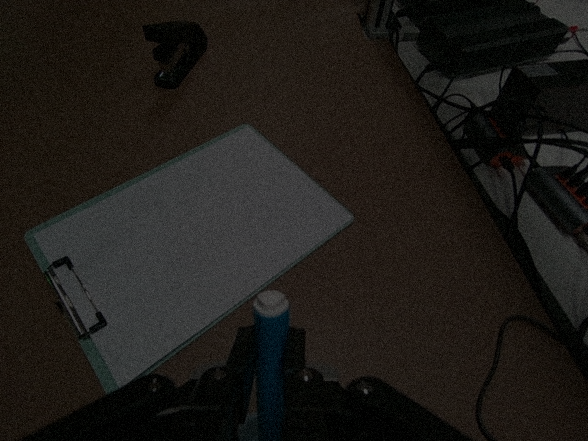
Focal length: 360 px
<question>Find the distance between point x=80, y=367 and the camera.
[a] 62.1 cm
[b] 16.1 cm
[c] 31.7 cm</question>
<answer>c</answer>
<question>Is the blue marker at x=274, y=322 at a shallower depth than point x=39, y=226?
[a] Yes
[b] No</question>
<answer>a</answer>
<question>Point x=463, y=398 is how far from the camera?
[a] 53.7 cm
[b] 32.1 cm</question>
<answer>b</answer>
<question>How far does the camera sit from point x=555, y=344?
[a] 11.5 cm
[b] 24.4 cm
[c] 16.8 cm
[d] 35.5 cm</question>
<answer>d</answer>
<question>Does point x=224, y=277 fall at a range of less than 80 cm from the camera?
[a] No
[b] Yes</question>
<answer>b</answer>
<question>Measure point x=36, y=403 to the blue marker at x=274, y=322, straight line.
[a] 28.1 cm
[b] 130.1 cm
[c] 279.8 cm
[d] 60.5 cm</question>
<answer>a</answer>
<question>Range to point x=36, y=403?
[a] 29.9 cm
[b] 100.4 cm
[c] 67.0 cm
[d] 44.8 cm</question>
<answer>a</answer>
